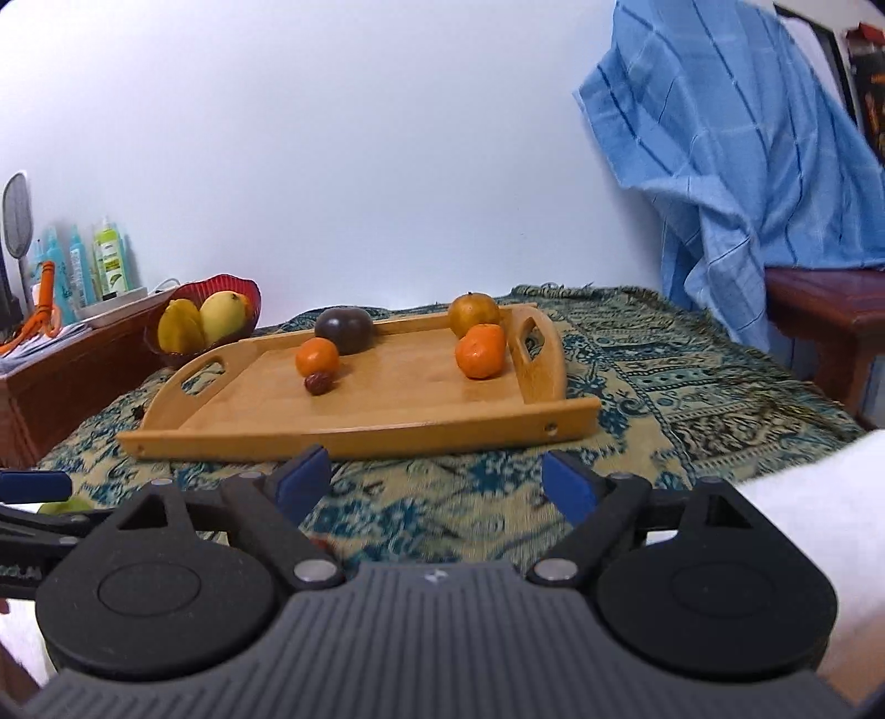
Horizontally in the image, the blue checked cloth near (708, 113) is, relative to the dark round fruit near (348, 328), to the right.
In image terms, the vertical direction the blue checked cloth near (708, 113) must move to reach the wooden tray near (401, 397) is down.
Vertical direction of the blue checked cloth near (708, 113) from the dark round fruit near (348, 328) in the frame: up
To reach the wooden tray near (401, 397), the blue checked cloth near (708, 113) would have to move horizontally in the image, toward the left.
